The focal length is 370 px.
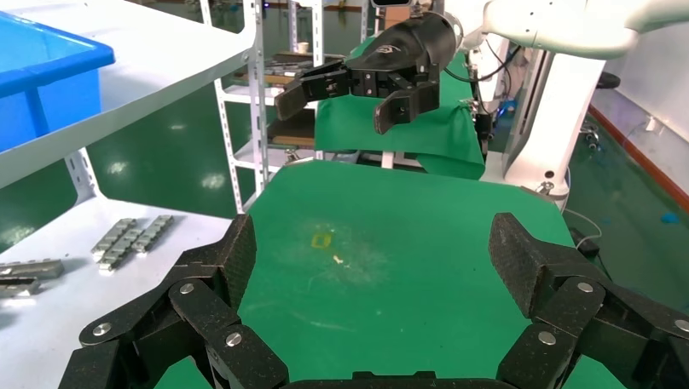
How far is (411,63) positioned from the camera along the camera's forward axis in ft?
1.254

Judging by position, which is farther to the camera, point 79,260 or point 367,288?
point 79,260

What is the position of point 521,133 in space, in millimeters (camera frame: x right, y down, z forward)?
(1021, -354, 2137)

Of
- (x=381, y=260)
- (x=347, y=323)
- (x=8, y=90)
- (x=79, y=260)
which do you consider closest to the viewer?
(x=8, y=90)

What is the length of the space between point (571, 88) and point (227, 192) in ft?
6.966

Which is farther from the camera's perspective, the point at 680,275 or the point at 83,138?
the point at 680,275

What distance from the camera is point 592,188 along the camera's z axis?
2.985 meters

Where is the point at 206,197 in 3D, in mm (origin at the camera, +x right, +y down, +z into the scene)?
(-919, 18, 2477)

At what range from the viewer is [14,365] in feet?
1.868

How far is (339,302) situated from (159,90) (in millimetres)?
366

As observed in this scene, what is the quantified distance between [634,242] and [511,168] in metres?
1.066

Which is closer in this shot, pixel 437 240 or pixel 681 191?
pixel 437 240

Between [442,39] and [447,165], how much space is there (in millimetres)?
1153

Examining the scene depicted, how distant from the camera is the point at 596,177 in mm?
3148

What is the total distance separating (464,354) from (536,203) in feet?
1.517

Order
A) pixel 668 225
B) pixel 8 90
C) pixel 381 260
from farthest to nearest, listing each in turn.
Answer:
pixel 668 225, pixel 381 260, pixel 8 90

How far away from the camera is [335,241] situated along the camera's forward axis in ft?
2.164

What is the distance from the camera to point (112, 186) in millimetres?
2517

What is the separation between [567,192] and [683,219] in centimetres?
133.8

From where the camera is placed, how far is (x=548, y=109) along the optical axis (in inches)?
76.45

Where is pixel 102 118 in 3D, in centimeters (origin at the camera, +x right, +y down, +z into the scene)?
(-23.3, -7.3, 35.7)

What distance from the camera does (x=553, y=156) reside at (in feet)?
6.652

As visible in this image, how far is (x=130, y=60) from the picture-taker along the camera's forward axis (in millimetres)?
464
